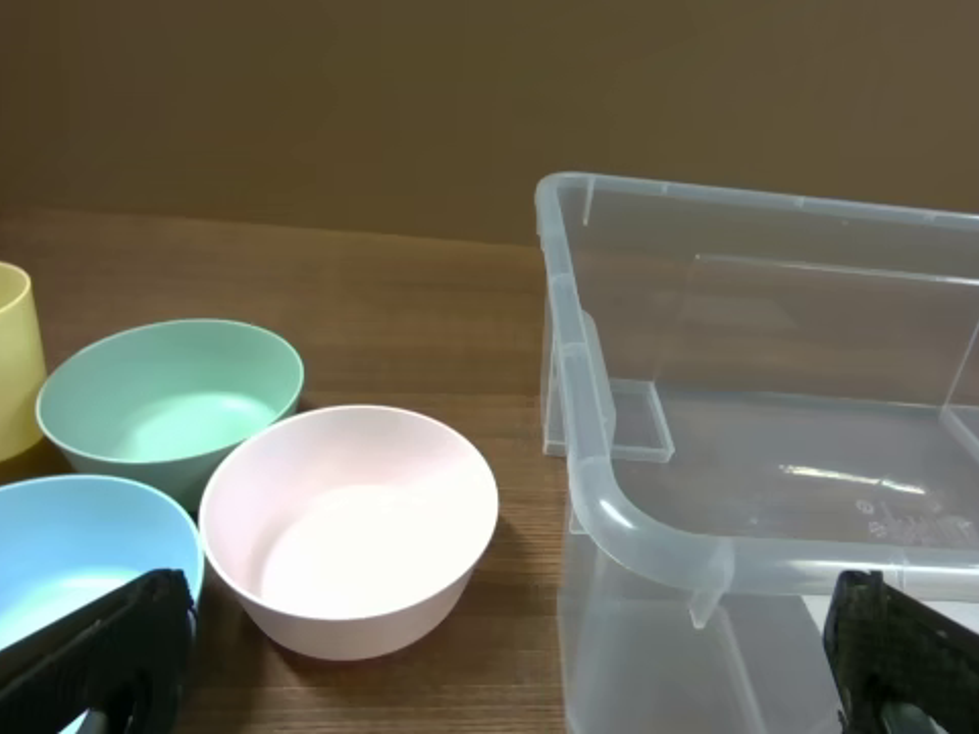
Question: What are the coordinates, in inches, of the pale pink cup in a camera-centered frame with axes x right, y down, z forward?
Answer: [-3.1, 2.5, 12.7]

